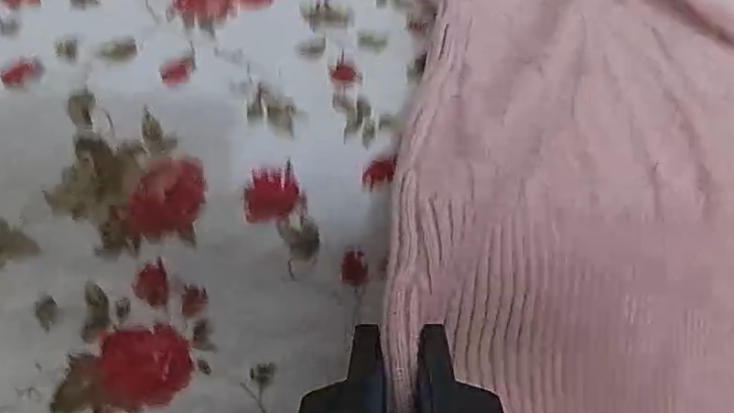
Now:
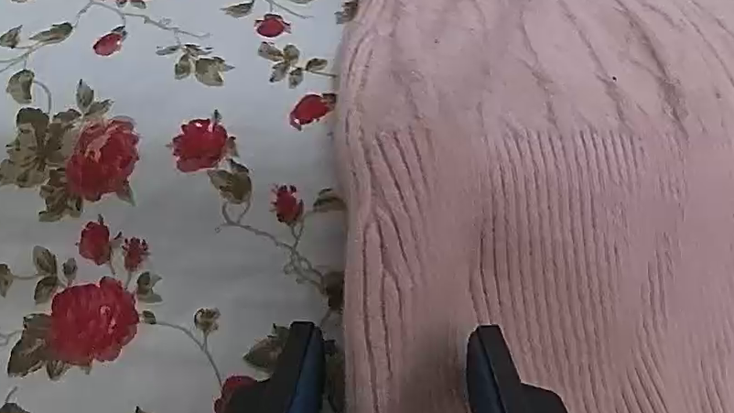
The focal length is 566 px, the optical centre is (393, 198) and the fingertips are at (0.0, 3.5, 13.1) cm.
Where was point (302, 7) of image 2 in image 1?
[372, 57]
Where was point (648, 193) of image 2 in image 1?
[671, 277]
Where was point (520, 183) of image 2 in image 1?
[557, 261]
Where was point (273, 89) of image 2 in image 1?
[345, 146]
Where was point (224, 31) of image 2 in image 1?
[297, 75]
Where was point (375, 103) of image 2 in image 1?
[434, 165]
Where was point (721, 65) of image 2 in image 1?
out of view
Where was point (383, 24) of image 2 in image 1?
[449, 84]
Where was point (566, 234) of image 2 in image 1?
[593, 315]
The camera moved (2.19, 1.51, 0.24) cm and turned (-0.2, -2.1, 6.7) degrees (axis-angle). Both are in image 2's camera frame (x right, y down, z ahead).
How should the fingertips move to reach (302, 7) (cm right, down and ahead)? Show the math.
Match in image 1: (372, 57)
Lens distortion: small
Without the rotation = (372, 57) rotated by (0.2, 2.1, -6.7) degrees = (376, 57)
Shift in x = 376 - 302 = 74 px
Pixels from centre = 376 - 393 = -17 px
Depth = (focal length * move right - pixels from centre * move ahead) / shift = (566 * 2.19 - (-17) * 0.24) / 74 = (1239.54 - (-4.08)) / 74 = 1243.62 / 74 = 16.8 cm
Right of the camera ≈ -2.9 cm
Down from the camera ≈ -6.0 cm
Offset = (right, down, depth) - fingertips = (-2.9, -6.0, 16.8) - (0.0, 3.5, 13.1) = (-2.9, -9.5, 3.7) cm
Would the fingertips close on that exact spot? no
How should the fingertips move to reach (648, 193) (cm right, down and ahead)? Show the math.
Match in image 1: (671, 277)
Lens distortion: too large to triangulate
Estimated depth ≈ 15.2 cm
Right of the camera ≈ 7.4 cm
Down from the camera ≈ -0.1 cm
Offset = (right, down, depth) - fingertips = (7.4, -0.1, 15.2) - (0.0, 3.5, 13.1) = (7.4, -3.6, 2.1) cm
Would the fingertips close on that exact spot? no
